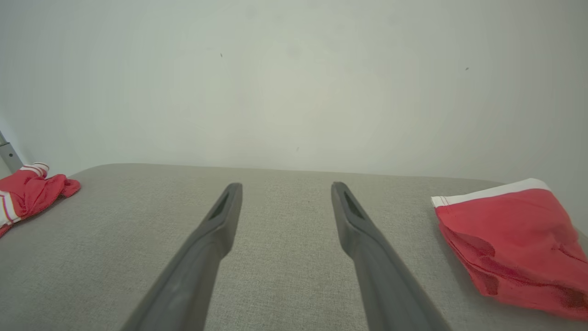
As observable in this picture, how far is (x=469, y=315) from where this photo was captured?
8.02 inches

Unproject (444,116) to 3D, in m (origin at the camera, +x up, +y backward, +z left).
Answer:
(0.153, -0.502, -0.344)

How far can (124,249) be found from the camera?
0.290m

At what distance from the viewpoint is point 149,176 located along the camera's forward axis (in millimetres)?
479

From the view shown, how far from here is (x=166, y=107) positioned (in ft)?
2.018

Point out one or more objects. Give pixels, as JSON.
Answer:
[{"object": "crumpled garment", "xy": [31, 188]}]

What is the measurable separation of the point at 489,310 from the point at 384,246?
0.758 ft

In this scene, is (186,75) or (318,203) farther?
(186,75)

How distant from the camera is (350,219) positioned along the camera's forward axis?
0.086 meters

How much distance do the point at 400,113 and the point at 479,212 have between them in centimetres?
32.6

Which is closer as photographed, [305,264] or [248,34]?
[305,264]

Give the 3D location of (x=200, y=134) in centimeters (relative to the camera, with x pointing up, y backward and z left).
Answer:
(14.0, -63.3, 27.0)

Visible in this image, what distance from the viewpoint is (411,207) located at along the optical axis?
0.346 meters

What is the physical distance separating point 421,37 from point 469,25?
0.091m

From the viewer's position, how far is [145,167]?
0.533 m

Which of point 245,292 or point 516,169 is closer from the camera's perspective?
point 245,292

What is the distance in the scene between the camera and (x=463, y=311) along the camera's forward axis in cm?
20.7

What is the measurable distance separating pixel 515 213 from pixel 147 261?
1.443 feet
